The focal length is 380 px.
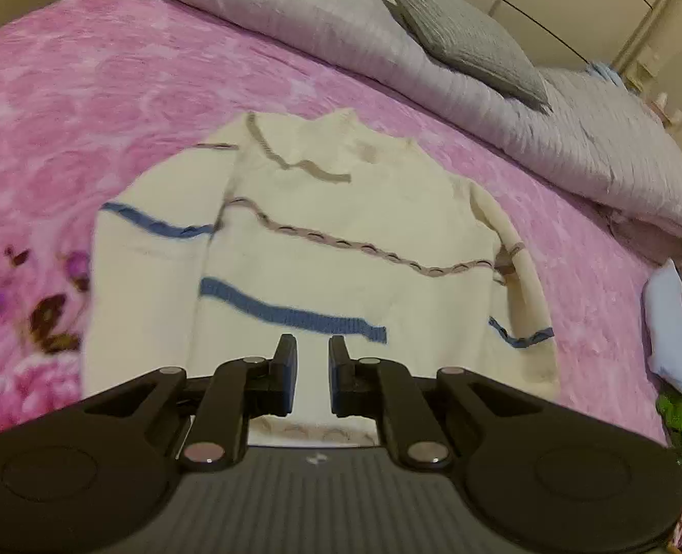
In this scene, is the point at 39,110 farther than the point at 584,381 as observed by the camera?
No

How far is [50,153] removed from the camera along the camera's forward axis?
13.81 inches

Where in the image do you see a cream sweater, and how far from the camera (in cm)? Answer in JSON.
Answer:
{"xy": [323, 232], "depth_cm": 44.9}

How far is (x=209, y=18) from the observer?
672mm

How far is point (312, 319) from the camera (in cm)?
37.5

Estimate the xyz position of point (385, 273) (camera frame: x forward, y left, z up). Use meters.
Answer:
(0.452, -0.053, 0.004)

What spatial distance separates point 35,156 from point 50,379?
28.1cm

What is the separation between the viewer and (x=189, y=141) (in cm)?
46.4

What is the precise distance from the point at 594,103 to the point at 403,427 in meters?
1.38

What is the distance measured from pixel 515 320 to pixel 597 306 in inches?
13.16

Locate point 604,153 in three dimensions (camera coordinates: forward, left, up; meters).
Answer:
(0.808, -0.711, 0.312)

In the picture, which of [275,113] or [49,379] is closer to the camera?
[49,379]

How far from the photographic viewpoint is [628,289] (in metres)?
0.77

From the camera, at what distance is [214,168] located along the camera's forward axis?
434 millimetres

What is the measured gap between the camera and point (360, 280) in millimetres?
430

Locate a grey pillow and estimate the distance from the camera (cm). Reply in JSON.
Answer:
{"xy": [467, 37], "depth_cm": 72.4}

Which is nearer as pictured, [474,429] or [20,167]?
[474,429]

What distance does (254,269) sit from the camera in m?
0.38

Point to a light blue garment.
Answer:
(677,344)

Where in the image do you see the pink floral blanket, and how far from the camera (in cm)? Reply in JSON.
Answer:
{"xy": [67, 104], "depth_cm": 40.1}

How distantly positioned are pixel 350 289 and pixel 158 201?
0.23m
